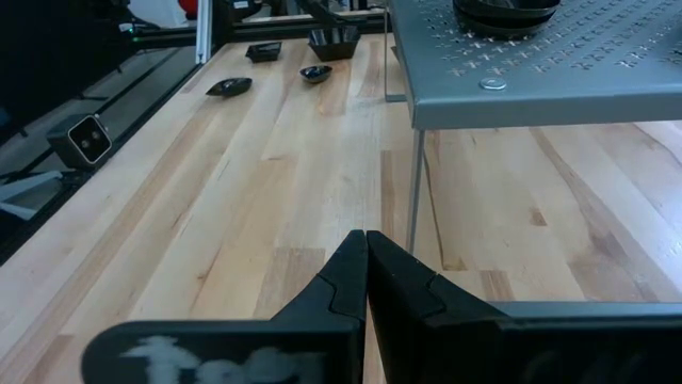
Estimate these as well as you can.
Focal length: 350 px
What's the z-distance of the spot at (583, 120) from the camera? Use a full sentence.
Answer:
The spot at (583, 120) lies at roughly 122 millimeters from the camera.
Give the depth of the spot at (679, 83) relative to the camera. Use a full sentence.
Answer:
The picture puts the spot at (679, 83) at a depth of 117 millimeters.
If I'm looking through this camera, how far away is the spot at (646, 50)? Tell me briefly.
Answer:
The depth of the spot at (646, 50) is 141 millimeters.
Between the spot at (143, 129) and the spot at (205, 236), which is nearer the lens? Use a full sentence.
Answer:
Comparing the spot at (205, 236) with the spot at (143, 129), the nearer to the camera is the spot at (205, 236).
